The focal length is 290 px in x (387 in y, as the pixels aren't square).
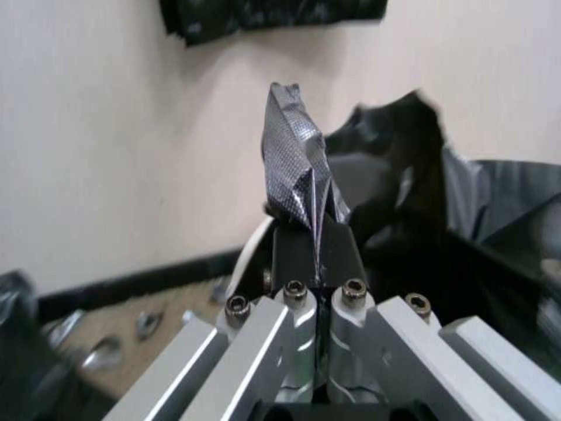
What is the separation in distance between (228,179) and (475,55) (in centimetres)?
51.8

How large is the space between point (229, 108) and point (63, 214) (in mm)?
321

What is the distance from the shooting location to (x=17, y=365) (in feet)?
1.48

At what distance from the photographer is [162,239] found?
566 mm

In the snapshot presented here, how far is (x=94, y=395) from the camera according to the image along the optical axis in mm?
447

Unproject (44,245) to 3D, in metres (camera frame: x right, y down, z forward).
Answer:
(-0.426, 0.043, 0.506)

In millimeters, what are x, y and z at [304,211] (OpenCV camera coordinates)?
(11, -1, 132)

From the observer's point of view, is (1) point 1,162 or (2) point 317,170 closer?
(2) point 317,170

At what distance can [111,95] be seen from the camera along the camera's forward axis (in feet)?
1.41

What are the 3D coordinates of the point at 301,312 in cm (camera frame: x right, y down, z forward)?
(0.7, 2.6, 9.8)

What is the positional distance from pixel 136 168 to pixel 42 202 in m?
0.16

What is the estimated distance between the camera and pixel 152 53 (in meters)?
0.42

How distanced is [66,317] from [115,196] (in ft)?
0.76

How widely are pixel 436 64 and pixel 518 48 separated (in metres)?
0.18

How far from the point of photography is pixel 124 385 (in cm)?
48.5

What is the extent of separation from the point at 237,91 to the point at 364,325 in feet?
1.43

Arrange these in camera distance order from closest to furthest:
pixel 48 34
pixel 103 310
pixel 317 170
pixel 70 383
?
pixel 317 170
pixel 48 34
pixel 70 383
pixel 103 310

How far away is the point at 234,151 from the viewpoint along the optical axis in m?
0.52

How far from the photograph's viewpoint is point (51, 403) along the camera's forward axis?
421 millimetres

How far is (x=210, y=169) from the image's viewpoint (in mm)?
526

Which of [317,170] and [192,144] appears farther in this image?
[192,144]

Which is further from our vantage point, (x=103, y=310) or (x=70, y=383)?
(x=103, y=310)

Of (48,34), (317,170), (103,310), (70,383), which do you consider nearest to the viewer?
(317,170)
